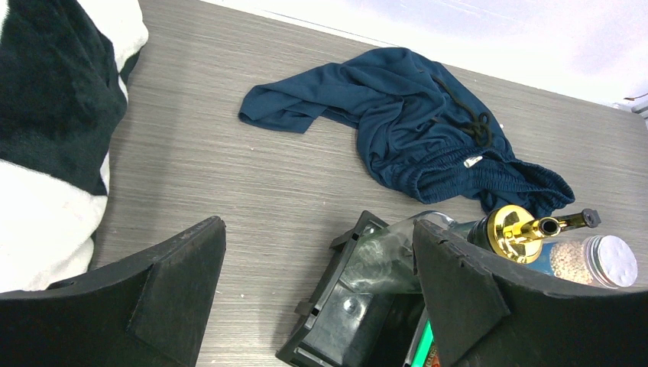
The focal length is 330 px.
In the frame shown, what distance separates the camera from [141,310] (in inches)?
3.20

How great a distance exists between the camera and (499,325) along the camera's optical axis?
0.074 meters

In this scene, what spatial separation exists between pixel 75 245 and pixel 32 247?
0.123 feet

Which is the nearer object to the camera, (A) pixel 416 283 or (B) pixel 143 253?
(B) pixel 143 253

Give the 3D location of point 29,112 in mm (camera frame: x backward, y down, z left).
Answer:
(-219, -49, 197)

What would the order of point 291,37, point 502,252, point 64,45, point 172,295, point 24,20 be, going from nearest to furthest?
point 172,295 < point 502,252 < point 24,20 < point 64,45 < point 291,37

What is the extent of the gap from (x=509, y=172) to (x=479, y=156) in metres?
0.055

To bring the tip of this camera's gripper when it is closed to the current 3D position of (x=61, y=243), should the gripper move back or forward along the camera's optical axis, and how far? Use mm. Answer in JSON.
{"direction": "forward", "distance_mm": 97}

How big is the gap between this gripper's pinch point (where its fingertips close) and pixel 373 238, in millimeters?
208

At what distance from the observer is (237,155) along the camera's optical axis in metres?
0.435

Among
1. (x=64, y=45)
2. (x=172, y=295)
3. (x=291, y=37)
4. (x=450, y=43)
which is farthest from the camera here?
(x=450, y=43)

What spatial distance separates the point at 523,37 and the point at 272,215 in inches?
20.62

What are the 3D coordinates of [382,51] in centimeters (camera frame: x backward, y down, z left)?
(-52.4, -21.3, -9.3)

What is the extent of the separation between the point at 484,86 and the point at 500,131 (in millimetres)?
105

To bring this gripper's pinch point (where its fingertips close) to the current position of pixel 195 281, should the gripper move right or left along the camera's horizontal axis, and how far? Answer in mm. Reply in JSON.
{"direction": "left", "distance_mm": 42}

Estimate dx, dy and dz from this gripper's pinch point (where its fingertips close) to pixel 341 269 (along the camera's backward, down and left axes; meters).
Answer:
(-0.195, 0.070, -0.020)

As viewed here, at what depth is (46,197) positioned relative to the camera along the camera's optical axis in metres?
0.232

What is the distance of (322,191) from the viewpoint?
1.487ft

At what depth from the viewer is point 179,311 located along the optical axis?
103 millimetres

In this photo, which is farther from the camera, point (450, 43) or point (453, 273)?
point (450, 43)

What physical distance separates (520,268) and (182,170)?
0.397 meters

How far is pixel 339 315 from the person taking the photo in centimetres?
40.6

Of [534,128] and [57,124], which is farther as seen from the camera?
[534,128]

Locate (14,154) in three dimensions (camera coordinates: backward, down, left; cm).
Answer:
(-20.8, -2.0, 19.7)

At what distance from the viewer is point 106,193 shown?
328 mm

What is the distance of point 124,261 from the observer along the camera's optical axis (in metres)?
0.093

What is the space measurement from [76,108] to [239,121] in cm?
21.3
